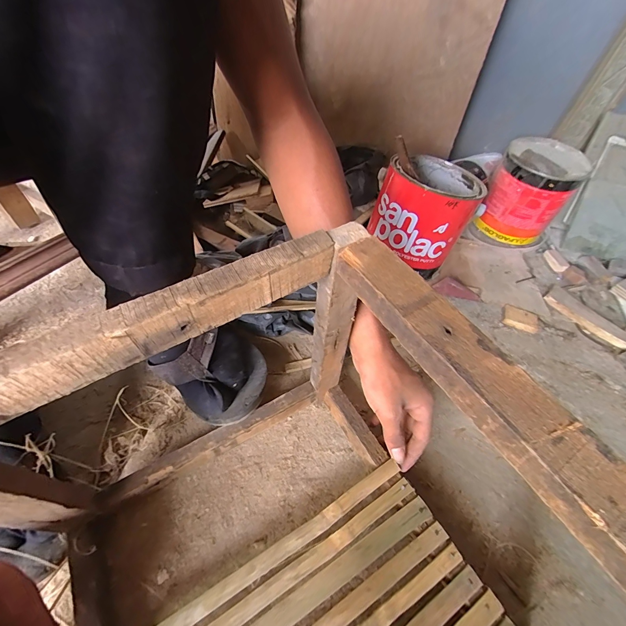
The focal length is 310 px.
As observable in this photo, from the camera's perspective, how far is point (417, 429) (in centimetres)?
34.4

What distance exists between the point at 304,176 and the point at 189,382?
10.47 inches

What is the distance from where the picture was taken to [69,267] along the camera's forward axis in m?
0.580

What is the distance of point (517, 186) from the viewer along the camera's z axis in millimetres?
606

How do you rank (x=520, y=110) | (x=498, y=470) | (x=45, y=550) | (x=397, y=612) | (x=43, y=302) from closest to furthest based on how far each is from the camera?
(x=397, y=612)
(x=45, y=550)
(x=498, y=470)
(x=43, y=302)
(x=520, y=110)

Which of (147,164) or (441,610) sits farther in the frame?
(441,610)

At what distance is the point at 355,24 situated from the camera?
0.613 meters

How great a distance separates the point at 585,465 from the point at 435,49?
2.487 feet

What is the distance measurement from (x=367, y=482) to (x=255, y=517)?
127mm

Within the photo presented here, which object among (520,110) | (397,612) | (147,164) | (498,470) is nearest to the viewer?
(147,164)

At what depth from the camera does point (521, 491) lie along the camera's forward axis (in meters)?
0.384

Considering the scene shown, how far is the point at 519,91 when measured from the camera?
754mm

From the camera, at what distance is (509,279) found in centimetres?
61.2

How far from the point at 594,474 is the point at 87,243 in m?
0.370

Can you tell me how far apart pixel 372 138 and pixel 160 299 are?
702 mm

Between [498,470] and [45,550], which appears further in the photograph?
[498,470]

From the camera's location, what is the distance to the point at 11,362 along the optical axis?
0.148 m

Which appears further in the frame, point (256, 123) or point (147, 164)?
point (256, 123)

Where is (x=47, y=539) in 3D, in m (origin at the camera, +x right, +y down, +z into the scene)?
(-0.267, 0.228, 0.315)

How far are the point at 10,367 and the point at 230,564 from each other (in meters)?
0.287

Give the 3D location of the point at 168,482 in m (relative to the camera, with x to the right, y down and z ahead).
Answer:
(-0.159, 0.187, 0.346)

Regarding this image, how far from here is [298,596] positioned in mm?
272

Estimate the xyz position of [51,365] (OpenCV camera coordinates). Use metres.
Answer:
(-0.127, 0.026, 0.153)
